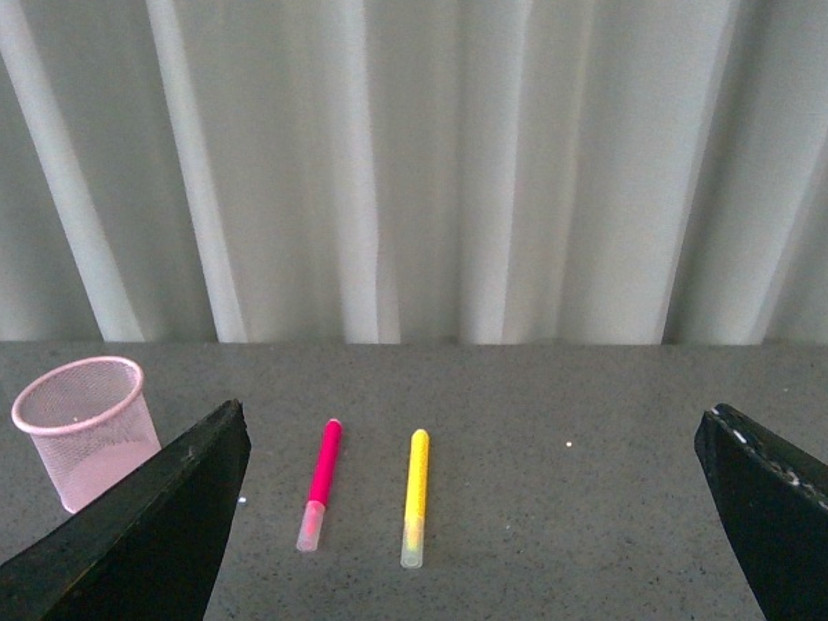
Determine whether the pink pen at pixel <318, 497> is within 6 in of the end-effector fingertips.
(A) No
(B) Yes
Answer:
A
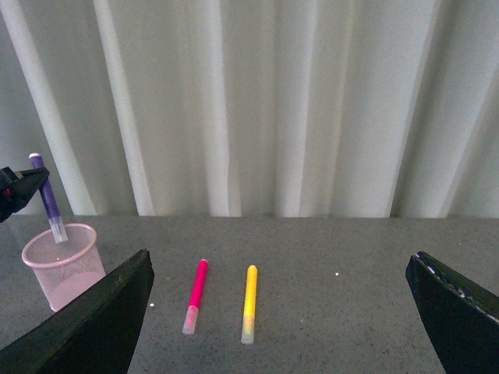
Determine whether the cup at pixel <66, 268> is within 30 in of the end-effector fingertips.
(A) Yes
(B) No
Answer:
A
